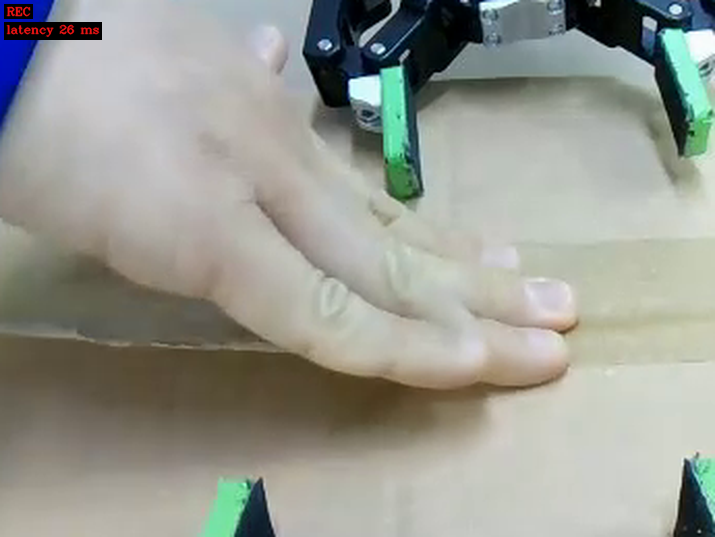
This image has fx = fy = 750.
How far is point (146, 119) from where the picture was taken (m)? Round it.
0.14

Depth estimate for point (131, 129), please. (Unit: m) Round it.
0.14

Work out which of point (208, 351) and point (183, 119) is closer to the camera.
point (183, 119)

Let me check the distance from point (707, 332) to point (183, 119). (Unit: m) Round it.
0.14

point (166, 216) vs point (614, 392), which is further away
point (614, 392)

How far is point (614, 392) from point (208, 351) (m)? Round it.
0.11

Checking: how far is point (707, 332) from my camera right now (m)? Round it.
0.18

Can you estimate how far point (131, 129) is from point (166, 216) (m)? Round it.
0.02

